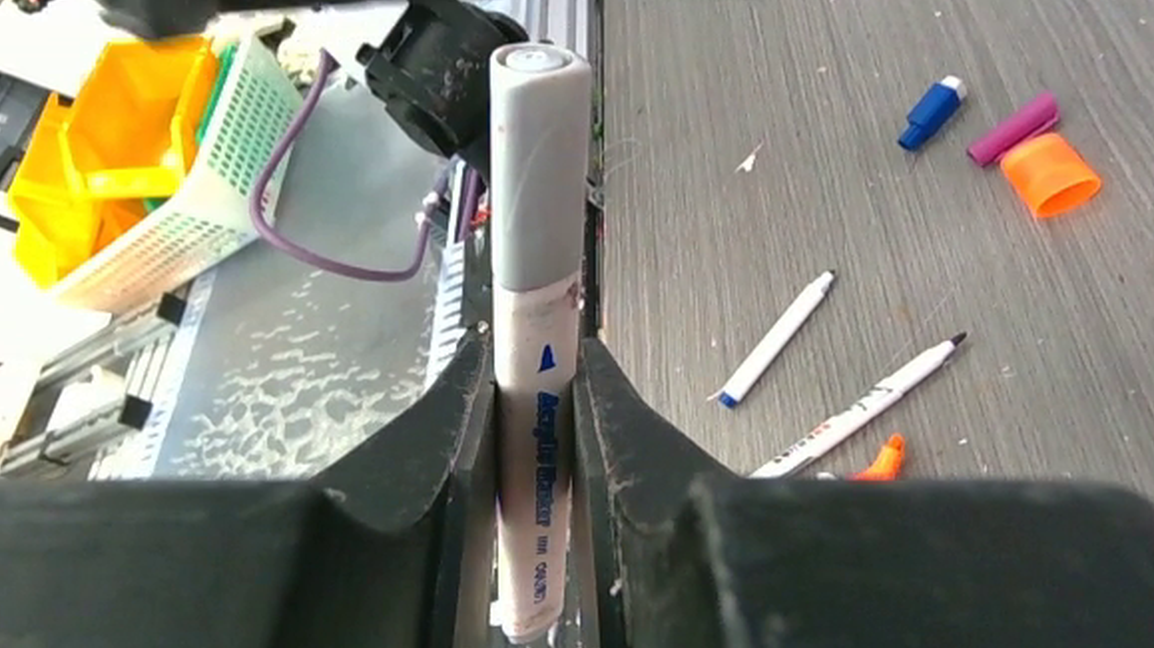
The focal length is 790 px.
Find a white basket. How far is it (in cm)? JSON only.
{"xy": [202, 224], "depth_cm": 73.5}
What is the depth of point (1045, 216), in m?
0.334
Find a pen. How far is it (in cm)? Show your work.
Position in the image: (808, 300)
Edges: (723, 404), (831, 271)
Apparent size = sqrt((831 - 723)^2 + (404 - 271)^2) = 171 px
Real size: about 8.3 cm
Distance = focal length * real size / apparent size = 790 * 8.3 / 171 = 38.3 cm
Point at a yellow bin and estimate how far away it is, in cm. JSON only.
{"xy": [144, 98], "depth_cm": 83.5}
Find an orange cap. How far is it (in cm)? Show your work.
Position in the image: (1043, 168)
Edges: (1023, 142), (1075, 207)
Apparent size = sqrt((1075 - 1023)^2 + (207 - 142)^2) = 83 px
Real size: about 3.5 cm
Distance = focal length * real size / apparent size = 790 * 3.5 / 83 = 33.3 cm
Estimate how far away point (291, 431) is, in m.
0.591
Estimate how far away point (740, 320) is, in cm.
40.4
